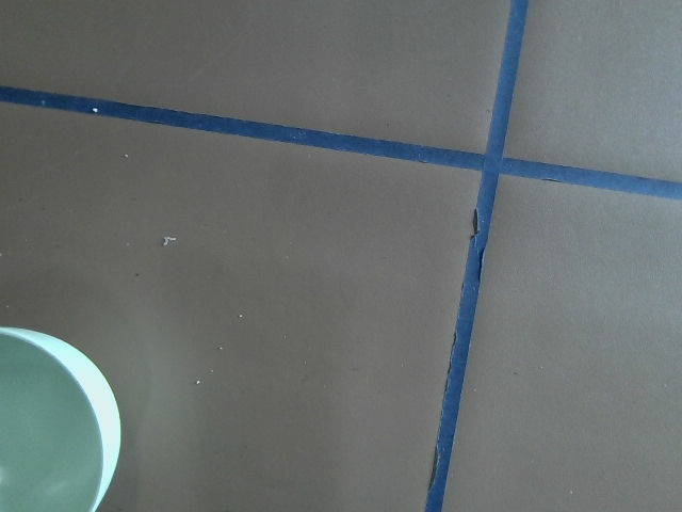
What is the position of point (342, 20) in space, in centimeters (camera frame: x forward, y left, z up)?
(30.3, 0.0, 14.4)

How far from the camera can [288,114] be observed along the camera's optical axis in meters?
0.31

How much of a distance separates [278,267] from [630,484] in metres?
0.26

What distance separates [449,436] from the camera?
0.31 metres

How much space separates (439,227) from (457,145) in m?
0.05

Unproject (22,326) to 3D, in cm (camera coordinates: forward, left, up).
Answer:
(32.5, 21.1, -4.8)

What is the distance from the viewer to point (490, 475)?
0.31m

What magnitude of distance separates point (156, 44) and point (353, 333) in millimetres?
220

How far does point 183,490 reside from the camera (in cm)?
32.2

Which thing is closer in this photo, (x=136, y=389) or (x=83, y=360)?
(x=83, y=360)

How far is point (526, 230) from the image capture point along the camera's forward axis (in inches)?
11.85

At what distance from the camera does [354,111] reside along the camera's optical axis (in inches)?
11.99

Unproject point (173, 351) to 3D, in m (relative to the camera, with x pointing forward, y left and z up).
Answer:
(0.318, 0.109, -0.063)

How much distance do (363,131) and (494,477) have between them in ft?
0.76

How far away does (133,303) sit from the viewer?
1.045 ft

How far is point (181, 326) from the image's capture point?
317mm

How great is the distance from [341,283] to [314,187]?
2.45 inches

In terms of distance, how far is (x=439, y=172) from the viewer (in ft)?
0.99

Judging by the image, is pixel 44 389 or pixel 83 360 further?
pixel 44 389

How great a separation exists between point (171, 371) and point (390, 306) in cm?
14.8
